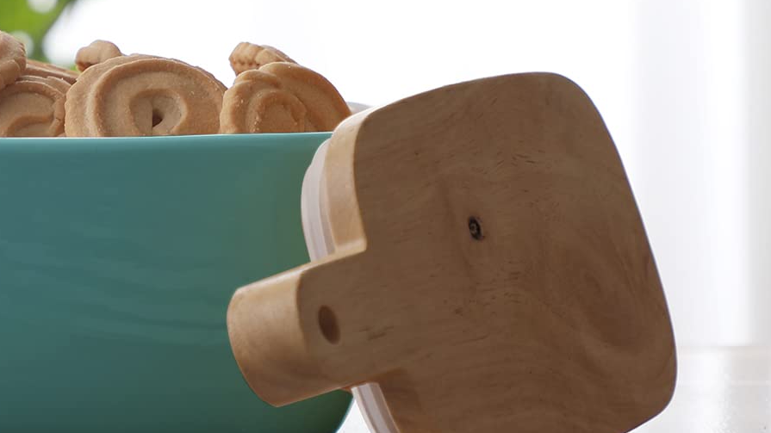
Please give distance of the turquoise ceramic butter dish at (35, 290) from the white silicone seal on lid at (326, 249).
=> Straight-line distance, the turquoise ceramic butter dish at (35, 290) to the white silicone seal on lid at (326, 249): 8.3 centimetres.
Tell me the distance from the camera to the wooden lid at (475, 281).
=> The distance from the camera to the wooden lid at (475, 281) comes out to 71.2 centimetres.
